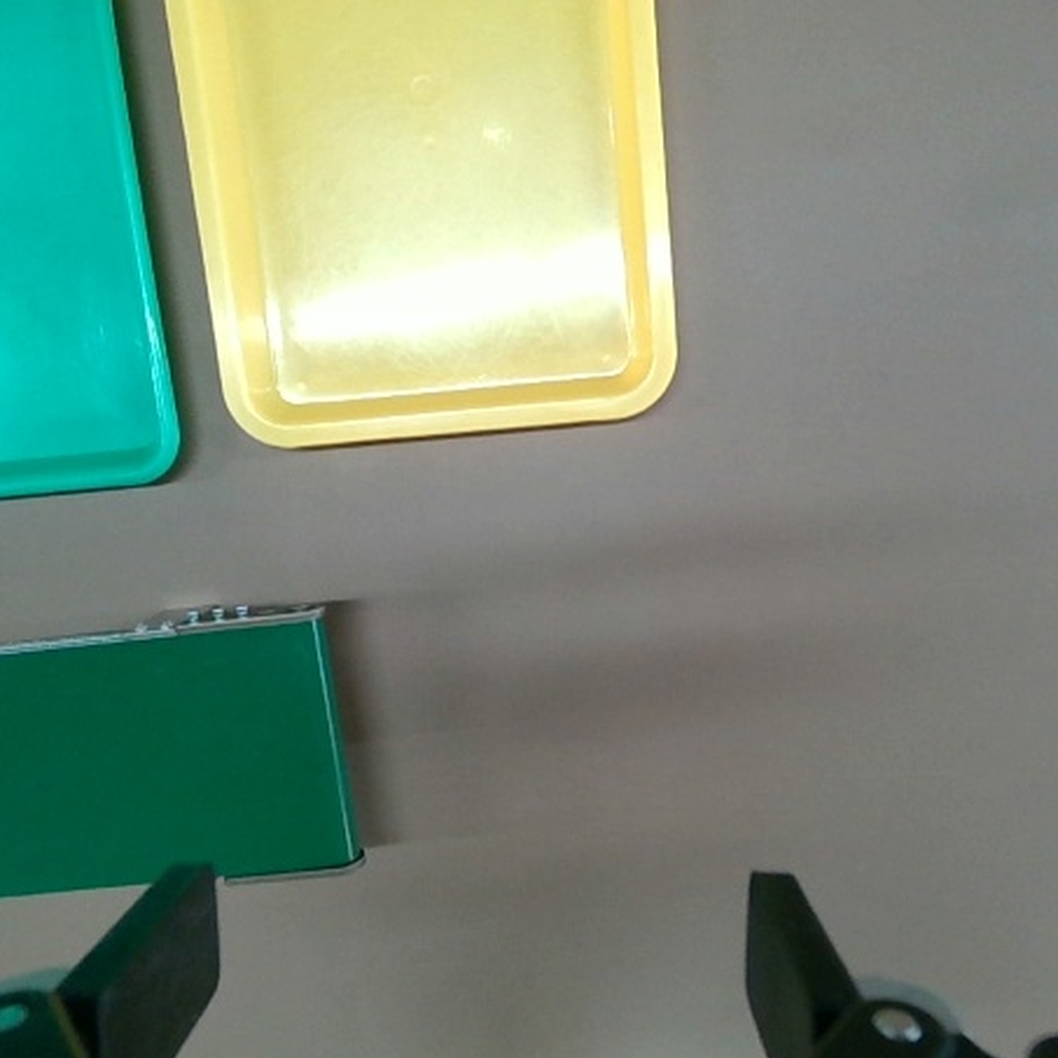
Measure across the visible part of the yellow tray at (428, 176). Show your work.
Actual size ≈ 26.2 cm
Edge pixels: (200, 226), (664, 193)
Apparent size = √((664 - 200)² + (226 - 193)²) = 465 px
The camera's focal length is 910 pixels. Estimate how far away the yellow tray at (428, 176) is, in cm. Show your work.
Distance = focal length · actual size / apparent size = 910 · 26.2 / 465 = 51.3 cm
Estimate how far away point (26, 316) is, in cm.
54.3
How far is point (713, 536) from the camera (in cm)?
56.4
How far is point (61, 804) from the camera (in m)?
0.527
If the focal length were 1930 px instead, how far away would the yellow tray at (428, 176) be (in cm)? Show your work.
Distance = focal length · actual size / apparent size = 1930 · 26.2 / 465 = 108.7 cm
